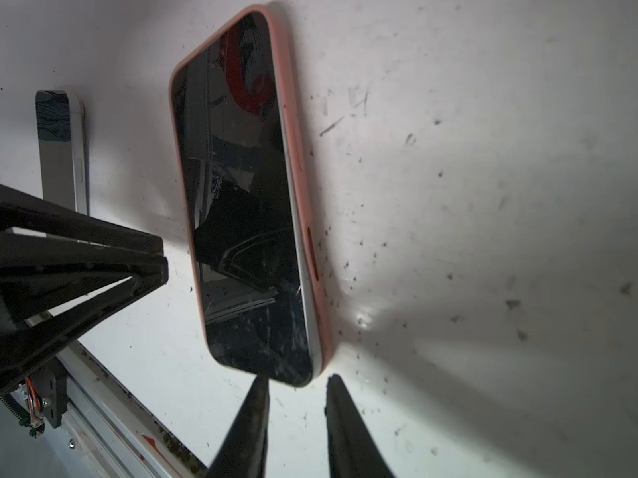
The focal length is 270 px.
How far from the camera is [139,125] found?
0.529 ft

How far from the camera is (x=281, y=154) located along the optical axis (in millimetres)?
106

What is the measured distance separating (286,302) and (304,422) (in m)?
0.06

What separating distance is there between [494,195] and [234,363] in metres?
0.13

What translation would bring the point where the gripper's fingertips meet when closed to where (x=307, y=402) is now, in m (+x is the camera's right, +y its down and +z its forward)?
(0.003, 0.025, 0.037)

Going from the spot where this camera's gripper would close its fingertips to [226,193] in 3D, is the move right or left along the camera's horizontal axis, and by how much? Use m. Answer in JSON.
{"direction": "left", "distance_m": 0.035}

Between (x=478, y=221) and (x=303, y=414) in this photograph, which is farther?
(x=303, y=414)

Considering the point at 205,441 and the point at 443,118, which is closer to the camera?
the point at 443,118

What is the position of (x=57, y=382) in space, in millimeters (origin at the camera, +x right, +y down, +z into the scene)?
(-273, 140, 260)

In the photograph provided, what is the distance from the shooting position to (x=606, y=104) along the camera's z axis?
0.07 meters

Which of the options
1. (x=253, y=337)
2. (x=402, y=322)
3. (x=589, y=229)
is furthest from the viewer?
(x=253, y=337)

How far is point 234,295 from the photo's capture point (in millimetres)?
132

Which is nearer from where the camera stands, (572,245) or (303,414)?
(572,245)

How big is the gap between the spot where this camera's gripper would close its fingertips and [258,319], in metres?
0.04

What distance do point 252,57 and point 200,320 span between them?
0.413 feet

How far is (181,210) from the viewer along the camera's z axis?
0.15 metres

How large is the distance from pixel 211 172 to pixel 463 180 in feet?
0.35

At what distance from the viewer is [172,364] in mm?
177

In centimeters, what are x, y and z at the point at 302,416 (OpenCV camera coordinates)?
(-0.9, 8.2, 13.4)

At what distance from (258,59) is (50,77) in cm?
24.1

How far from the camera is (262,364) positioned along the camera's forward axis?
0.13 metres

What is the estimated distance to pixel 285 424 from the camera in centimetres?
13.9

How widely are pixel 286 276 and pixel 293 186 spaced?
0.04 m

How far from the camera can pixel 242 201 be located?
120mm

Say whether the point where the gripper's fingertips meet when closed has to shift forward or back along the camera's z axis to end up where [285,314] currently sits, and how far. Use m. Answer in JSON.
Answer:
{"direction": "forward", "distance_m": 0.023}

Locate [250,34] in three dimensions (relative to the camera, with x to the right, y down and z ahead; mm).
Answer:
(-28, -77, 105)

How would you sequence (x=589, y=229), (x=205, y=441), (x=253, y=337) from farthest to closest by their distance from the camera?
(x=205, y=441), (x=253, y=337), (x=589, y=229)
